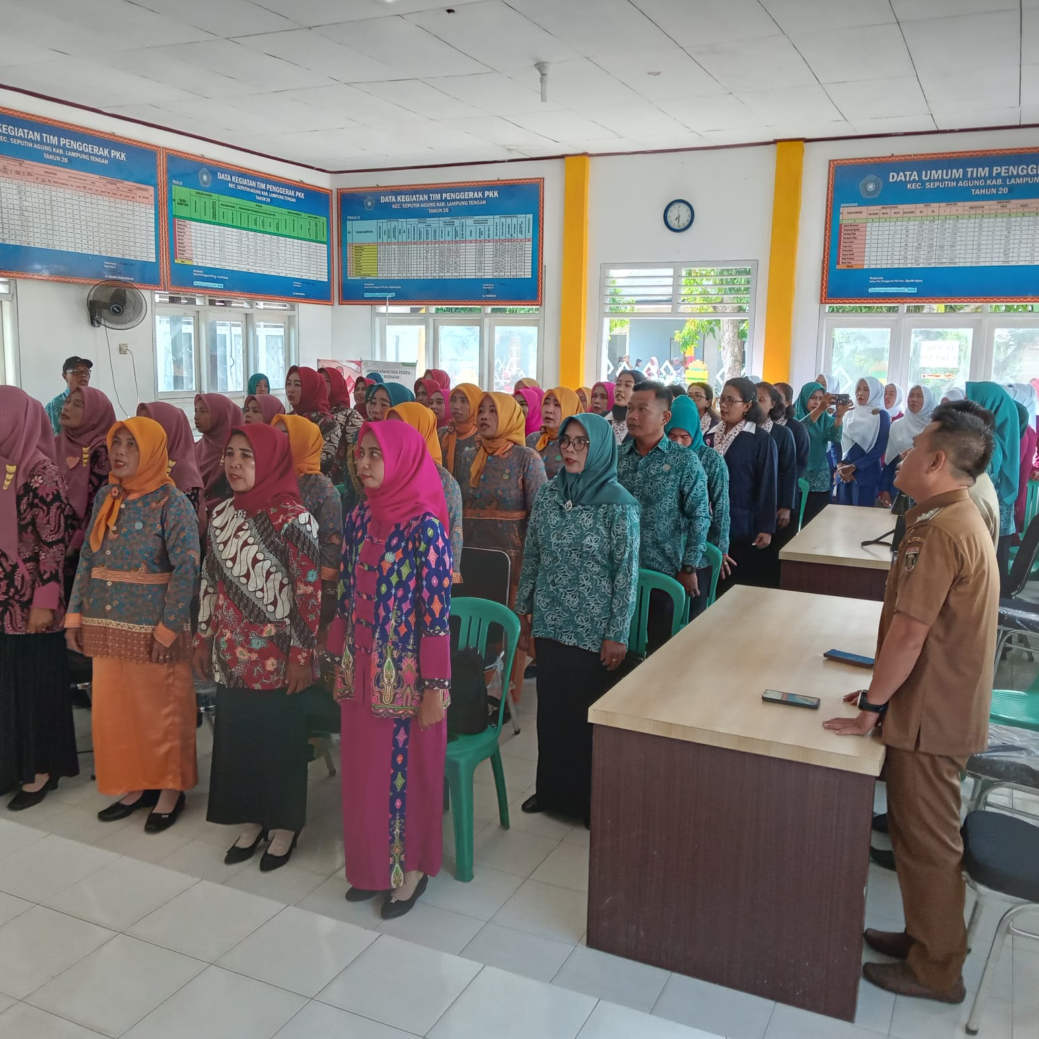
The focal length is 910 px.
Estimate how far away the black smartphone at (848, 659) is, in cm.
262.5
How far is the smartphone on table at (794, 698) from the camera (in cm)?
228.9
